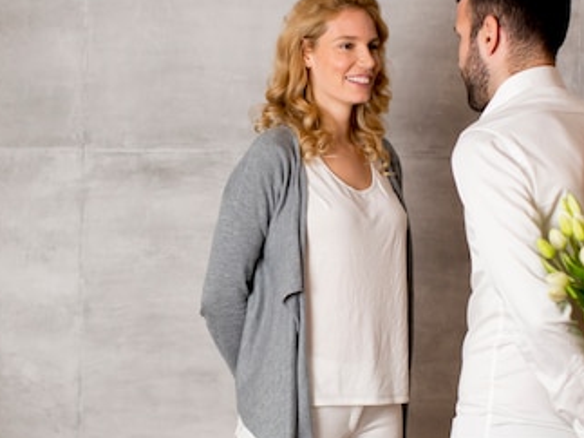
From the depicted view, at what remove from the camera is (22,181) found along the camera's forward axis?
113 inches

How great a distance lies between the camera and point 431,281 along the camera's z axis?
2.95m

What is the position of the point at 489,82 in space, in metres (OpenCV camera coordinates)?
(0.33, -0.23, 1.73)

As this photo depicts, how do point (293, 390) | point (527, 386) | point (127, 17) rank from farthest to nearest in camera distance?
point (127, 17) > point (293, 390) > point (527, 386)

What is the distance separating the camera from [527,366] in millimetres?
1610

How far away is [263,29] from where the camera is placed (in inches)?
113

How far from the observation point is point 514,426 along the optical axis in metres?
1.60

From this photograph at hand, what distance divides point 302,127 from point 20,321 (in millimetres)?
1159

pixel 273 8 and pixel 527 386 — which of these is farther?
pixel 273 8

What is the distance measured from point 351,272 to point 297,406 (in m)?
0.30

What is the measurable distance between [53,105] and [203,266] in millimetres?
622

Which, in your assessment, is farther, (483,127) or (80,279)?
(80,279)

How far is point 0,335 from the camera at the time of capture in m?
2.87

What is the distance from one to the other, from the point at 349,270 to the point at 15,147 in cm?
121

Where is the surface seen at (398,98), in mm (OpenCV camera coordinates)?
(305, -344, 2923)

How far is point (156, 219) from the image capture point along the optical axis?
9.45 feet

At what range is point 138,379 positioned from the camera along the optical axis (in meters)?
2.89

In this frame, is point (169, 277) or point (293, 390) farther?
point (169, 277)

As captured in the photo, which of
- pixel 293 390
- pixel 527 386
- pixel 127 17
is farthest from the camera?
pixel 127 17

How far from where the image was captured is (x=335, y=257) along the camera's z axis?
2117mm

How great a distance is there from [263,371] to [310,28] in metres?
0.75

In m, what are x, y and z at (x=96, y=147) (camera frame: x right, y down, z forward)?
(-0.55, -0.20, 2.86)

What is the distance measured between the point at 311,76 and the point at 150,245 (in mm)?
852
